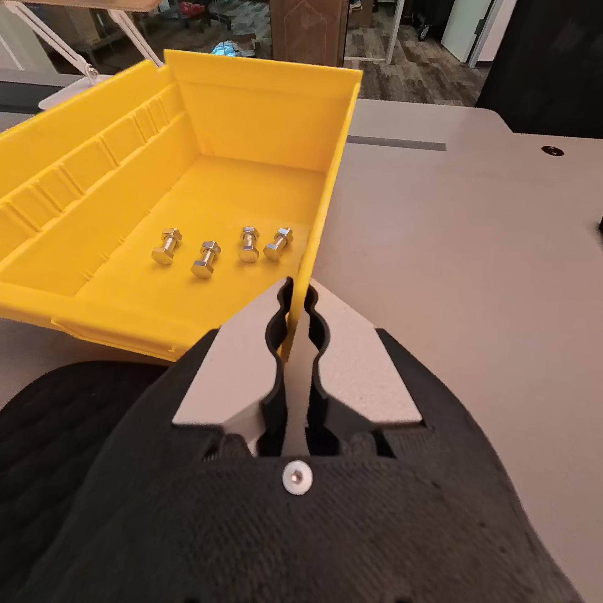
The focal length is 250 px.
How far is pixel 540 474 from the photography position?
0.155 metres

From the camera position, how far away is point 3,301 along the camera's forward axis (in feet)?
0.452

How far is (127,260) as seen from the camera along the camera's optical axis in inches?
9.35

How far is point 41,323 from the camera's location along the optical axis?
14.7 centimetres

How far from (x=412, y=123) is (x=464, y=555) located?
53.7 centimetres

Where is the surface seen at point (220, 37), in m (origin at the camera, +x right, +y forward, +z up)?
(-1.114, 3.486, 3.633)

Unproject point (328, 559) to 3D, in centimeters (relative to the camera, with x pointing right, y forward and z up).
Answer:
(0.4, 4.0, -4.1)

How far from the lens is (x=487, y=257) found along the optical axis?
0.256 m

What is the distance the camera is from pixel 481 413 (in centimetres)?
17.4

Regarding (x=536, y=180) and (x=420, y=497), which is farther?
(x=536, y=180)

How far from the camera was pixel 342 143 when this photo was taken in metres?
0.182

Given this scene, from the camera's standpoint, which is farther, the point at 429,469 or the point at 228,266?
the point at 228,266

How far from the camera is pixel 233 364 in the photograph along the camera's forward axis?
0.264 feet

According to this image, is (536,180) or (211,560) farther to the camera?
(536,180)

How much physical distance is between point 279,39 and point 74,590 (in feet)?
9.600

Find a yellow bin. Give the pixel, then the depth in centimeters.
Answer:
[267, 107], 28.7 centimeters

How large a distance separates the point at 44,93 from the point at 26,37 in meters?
3.396

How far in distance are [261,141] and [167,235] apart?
175 mm
